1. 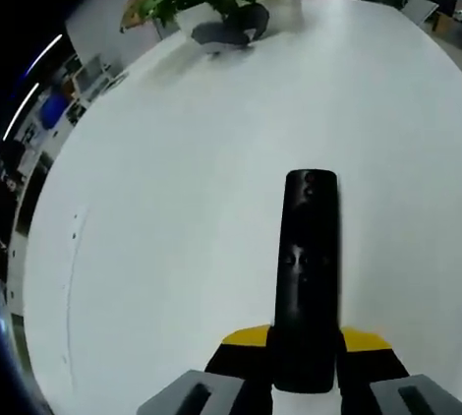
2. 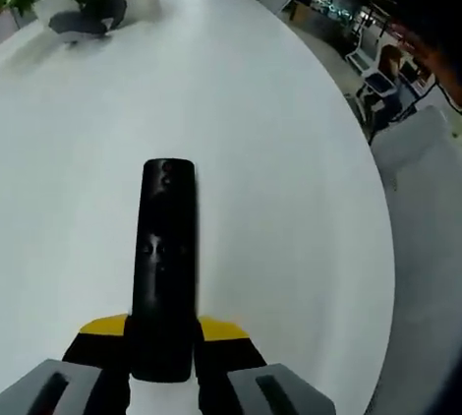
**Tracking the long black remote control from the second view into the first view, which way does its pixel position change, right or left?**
right

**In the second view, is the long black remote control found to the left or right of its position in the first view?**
left

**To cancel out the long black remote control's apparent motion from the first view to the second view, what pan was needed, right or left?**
left

